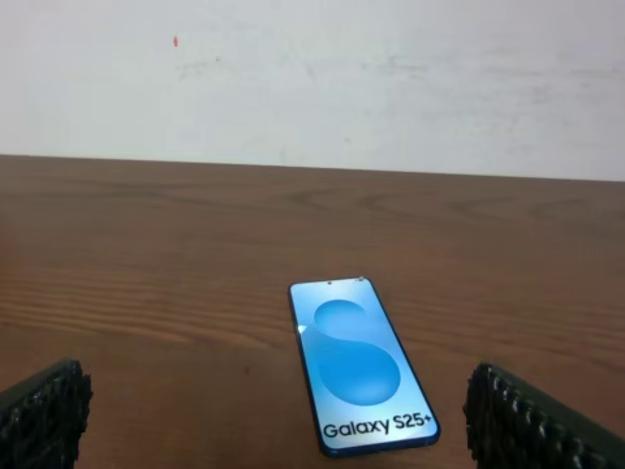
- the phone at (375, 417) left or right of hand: right
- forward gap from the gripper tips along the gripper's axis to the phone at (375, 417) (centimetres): 11.4
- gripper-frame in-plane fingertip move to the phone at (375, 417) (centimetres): 5.9 right, 14.4 down
